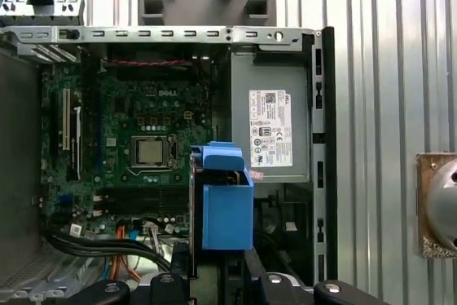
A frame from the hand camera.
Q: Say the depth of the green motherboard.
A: Its depth is about 45.8 cm.
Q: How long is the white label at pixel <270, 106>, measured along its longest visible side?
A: Roughly 7.7 cm.
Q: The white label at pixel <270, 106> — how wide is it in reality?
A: 4.2 cm
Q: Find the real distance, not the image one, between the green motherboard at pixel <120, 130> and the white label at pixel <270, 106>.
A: approx 22.6 cm
